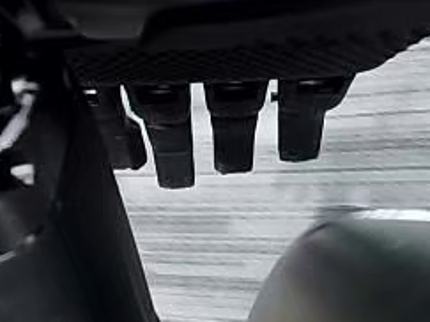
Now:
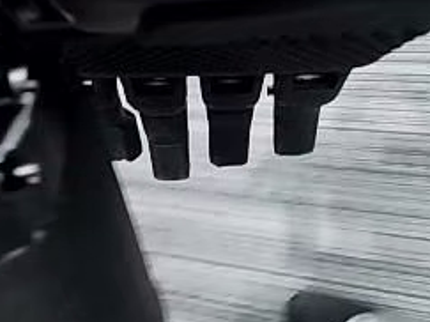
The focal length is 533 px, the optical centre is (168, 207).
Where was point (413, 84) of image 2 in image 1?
out of view
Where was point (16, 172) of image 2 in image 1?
on the gripper
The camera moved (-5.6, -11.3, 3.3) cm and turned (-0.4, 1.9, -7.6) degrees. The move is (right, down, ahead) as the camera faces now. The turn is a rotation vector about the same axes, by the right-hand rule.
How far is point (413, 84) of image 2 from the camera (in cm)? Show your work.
Same point in image 1: out of view, so can't triangulate
Depth by eye ≈ 59.4 cm
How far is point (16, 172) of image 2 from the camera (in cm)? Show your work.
Same point in image 1: it moves with the camera, so can't triangulate
Depth by eye ≈ 5.8 cm
